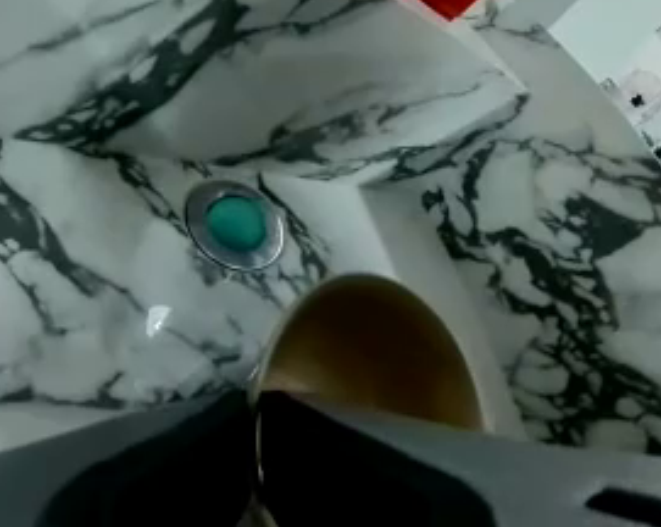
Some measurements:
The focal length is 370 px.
The spot at (425, 376): less than 10 cm from camera? Yes or no?
no
How far is the marble sink near (25, 203) from the green drain near (232, 225)?
10.7 cm
How far from the spot at (118, 313) is the brown bowl near (379, 345)?
11.3 cm
